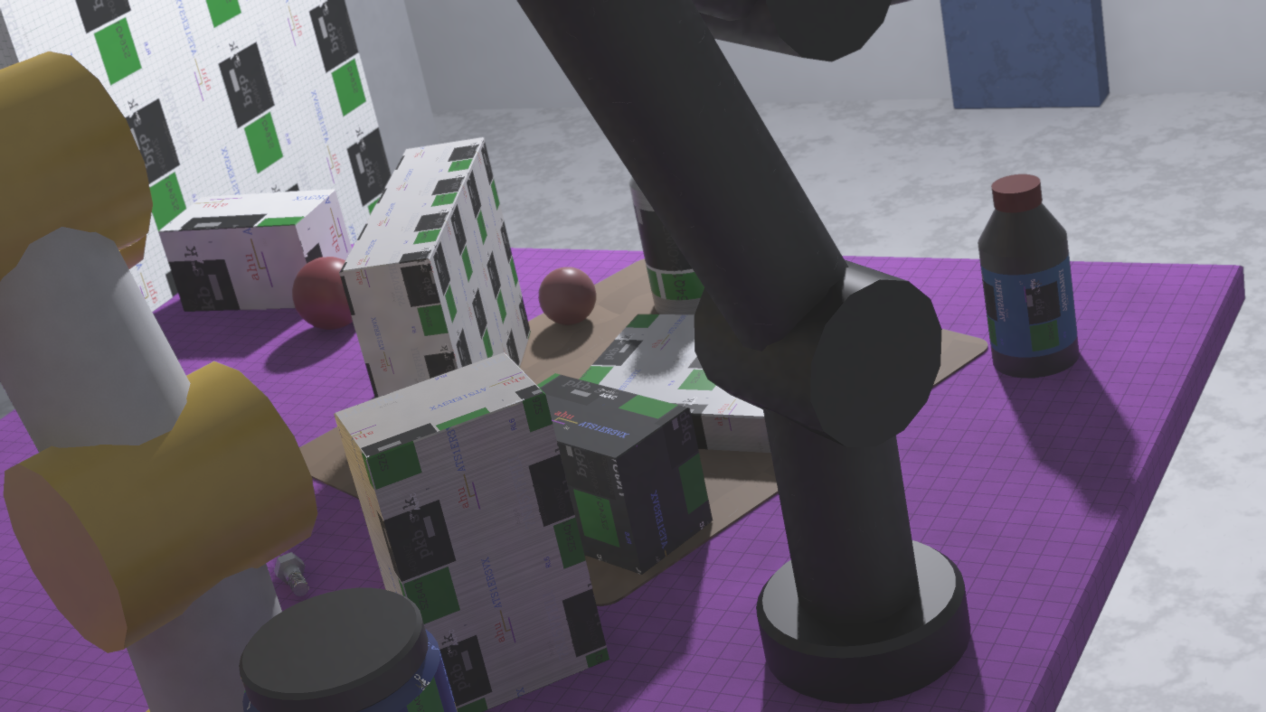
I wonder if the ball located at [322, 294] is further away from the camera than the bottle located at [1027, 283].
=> Yes.
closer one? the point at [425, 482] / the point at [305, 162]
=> The point at [425, 482].
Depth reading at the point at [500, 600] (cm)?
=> About 99.4 centimeters.
